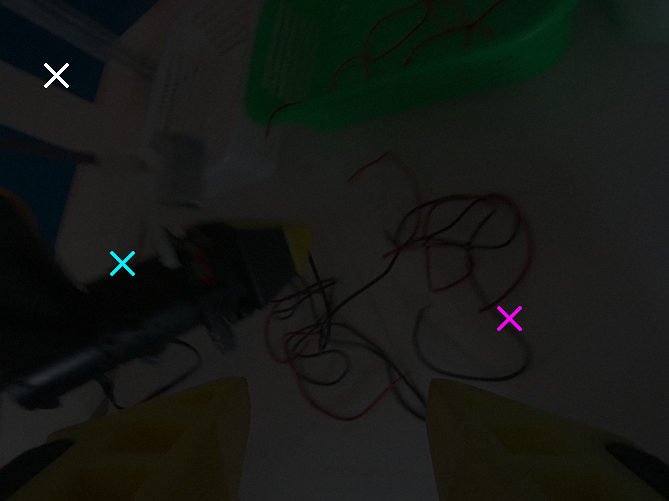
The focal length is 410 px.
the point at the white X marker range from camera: 30 inches
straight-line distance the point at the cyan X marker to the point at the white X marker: 15 inches
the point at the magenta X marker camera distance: 13 inches
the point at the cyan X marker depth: 33 inches
